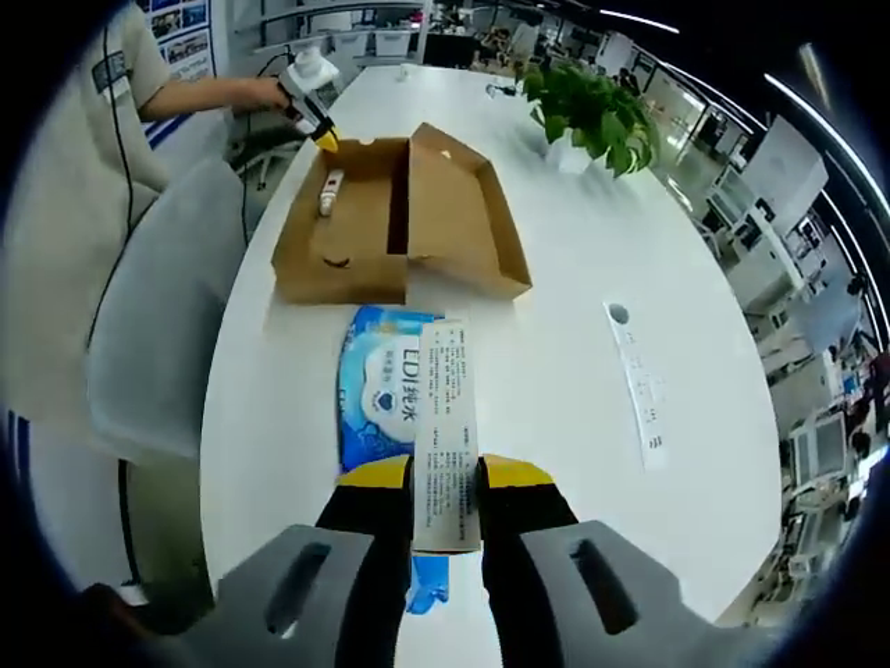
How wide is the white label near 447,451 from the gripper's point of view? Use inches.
1.0 inches

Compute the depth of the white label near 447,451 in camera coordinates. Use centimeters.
Roughly 11.5 centimeters.

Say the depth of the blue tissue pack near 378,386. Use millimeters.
274 millimeters, roughly.

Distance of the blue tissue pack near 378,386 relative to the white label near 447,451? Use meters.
It comes to 0.172 meters.

